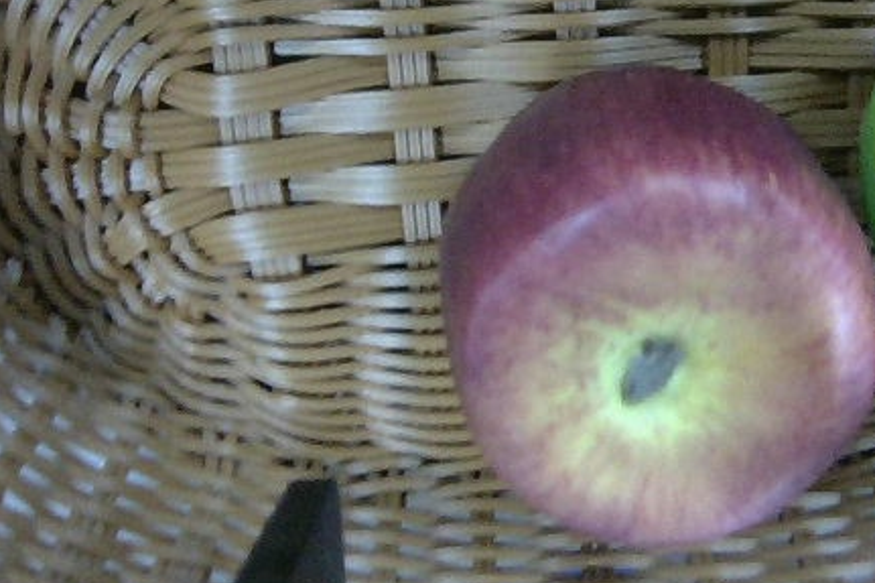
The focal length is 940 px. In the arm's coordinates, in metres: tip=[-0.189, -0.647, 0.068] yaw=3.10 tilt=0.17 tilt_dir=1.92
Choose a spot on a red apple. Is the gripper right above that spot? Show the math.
Red apple: at (662, 303)
Spot straight below the gripper: (621, 496)
Offset right in the image ≈ 0.004 m
Offset up in the image ≈ 0.040 m
Image right, in the arm's axes = (cos(yaw), sin(yaw)) = (cos(3.10), sin(3.10)) = (-0.999, 0.042)
Image up, in the arm's axes = (-sin(yaw), cos(yaw)) = (-0.042, -0.999)
Move = offset right × image right + offset up × image up = 0.004 × (-0.999, 0.042) + 0.040 × (-0.042, -0.999) = (-0.006, -0.040) m
New position = tip + move = (-0.189, -0.647) + (-0.006, -0.040) = (-0.195, -0.687) m
Length of the move = √((-0.006)² + (-0.040)²) = 0.040 m
Lined up (within 0.02 m)? 0.040 ≥ 0.02, so no
